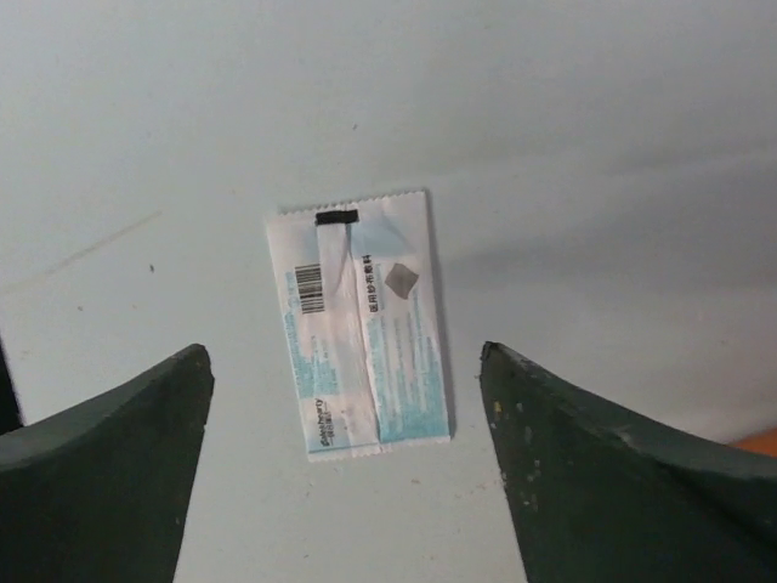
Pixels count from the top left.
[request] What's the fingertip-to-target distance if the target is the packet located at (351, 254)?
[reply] Around 5.8 cm.
